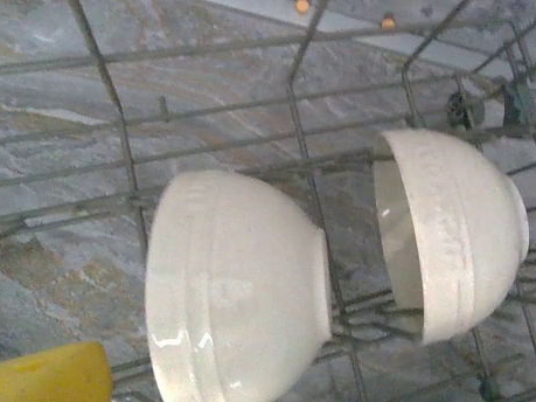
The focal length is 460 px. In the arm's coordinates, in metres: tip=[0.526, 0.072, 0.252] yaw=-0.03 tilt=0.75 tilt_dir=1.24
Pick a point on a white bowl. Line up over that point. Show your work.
White bowl: pixel (238, 306)
Where the gripper would land: (273, 340)
Error right in the image: about -0.013 m
Error up in the image: about 0.013 m
Image right, in the arm's axes = (cos(yaw), sin(yaw)) = (cos(-0.03), sin(-0.03)) = (1.000, -0.030)
Image up, in the arm's axes = (-sin(yaw), cos(yaw)) = (0.030, 1.000)
Move = error right * image right + error up * image up = -0.013 * (1.000, -0.030) + 0.013 * (0.030, 1.000) = (-0.013, 0.013) m
Target = tip + move = (0.526, 0.072) + (-0.013, 0.013) = (0.513, 0.085) m
Distance to move = sqrt((-0.013)^2 + 0.013^2) = 0.018 m
Lined up already (within 0.02 m)? 0.018 < 0.02, so yes
